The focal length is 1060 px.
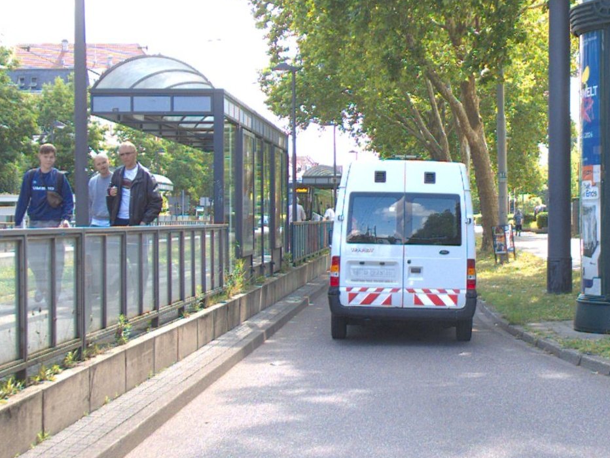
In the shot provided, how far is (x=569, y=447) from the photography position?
7155 millimetres

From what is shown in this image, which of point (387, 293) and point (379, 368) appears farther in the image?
point (387, 293)

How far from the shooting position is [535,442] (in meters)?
7.39

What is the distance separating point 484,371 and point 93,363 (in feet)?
14.9

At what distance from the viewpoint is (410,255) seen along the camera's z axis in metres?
13.0

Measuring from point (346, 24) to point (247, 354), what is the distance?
48.8 feet

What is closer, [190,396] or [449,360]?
[190,396]

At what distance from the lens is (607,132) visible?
13890 mm

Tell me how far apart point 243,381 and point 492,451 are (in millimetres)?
3900

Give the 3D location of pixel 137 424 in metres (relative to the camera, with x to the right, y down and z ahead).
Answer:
(-1.17, 1.31, 7.63)

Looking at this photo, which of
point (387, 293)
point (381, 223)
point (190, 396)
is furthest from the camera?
point (381, 223)

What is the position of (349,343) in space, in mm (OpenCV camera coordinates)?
(588, 1420, 13875)

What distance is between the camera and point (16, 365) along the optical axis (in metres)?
6.76

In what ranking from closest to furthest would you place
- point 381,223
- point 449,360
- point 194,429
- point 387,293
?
point 194,429 < point 449,360 < point 387,293 < point 381,223

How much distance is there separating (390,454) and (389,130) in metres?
67.9

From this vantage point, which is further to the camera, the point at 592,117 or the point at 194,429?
the point at 592,117

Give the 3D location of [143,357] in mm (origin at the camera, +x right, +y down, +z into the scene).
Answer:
(-1388, 1063, 9378)

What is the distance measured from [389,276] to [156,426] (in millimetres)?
5779

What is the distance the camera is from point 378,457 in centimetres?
697

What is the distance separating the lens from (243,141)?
16.2 meters

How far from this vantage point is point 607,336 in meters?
13.7

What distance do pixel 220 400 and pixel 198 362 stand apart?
1.70 m

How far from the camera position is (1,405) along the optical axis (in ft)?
20.6
